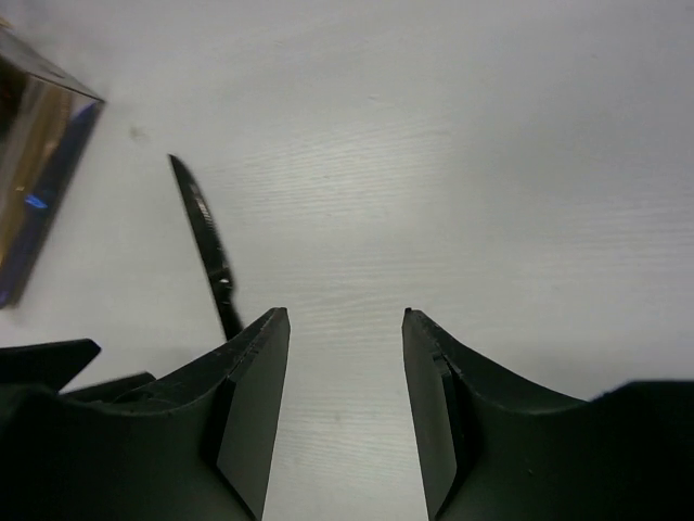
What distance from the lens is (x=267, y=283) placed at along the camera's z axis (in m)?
0.308

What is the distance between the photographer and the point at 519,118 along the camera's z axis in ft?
0.810

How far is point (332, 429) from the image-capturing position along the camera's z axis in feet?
0.959

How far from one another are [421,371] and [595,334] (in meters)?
0.173

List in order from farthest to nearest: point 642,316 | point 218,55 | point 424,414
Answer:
1. point 218,55
2. point 642,316
3. point 424,414

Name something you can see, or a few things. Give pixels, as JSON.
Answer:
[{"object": "clear tray", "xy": [49, 141]}]

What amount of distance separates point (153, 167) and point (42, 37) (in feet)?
0.593

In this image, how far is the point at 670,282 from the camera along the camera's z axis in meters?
0.223

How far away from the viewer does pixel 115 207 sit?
35.8 centimetres

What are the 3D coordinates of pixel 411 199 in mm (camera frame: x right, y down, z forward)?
(43, -38, 270)

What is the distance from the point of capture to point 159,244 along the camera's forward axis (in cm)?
34.1

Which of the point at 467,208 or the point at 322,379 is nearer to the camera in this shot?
the point at 467,208

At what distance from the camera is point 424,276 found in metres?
0.268

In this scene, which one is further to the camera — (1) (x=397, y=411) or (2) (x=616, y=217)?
(1) (x=397, y=411)

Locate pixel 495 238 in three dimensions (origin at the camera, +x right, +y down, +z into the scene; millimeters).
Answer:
(90, -12, 253)

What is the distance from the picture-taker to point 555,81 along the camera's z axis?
24.0cm

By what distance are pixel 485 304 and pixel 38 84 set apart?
1.377 feet

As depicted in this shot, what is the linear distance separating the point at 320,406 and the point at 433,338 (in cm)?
20.6
